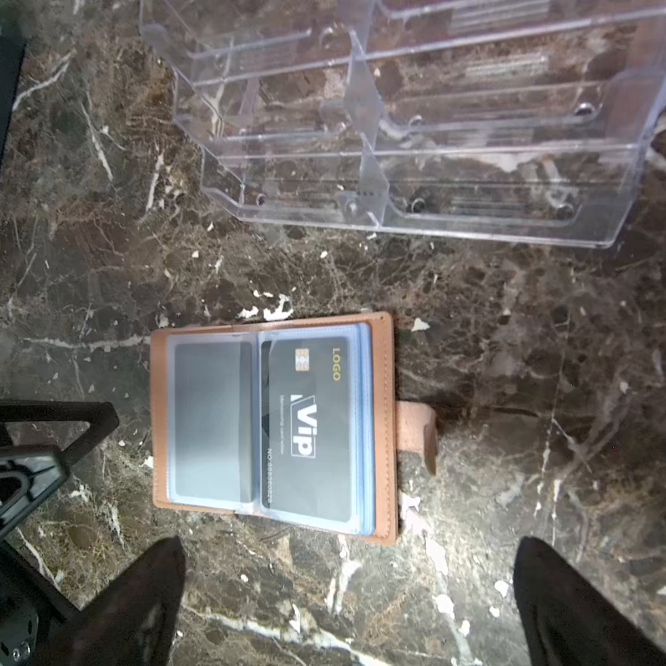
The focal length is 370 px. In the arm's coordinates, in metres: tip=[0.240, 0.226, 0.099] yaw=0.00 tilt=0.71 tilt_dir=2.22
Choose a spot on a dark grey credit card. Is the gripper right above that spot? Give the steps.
Dark grey credit card: at (307, 473)
Going straight down, the gripper lands at: (435, 476)
Error right in the image ≈ -0.064 m
Error up in the image ≈ -0.004 m
Image right, in the arm's axes = (cos(yaw), sin(yaw)) = (cos(0.00), sin(0.00)) = (1.000, 0.000)
Image up, in the arm's axes = (-sin(yaw), cos(yaw)) = (0.000, 1.000)
Move = error right * image right + error up * image up = -0.064 * (1.000, 0.000) + (-0.004) * (0.000, 1.000) = (-0.064, -0.004) m
Target = tip + move = (0.240, 0.226) + (-0.064, -0.004) = (0.176, 0.222) m
Length of the move = sqrt((-0.064)^2 + (-0.004)^2) = 0.064 m
Lined up (within 0.02 m)? 0.064 >= 0.02, so no
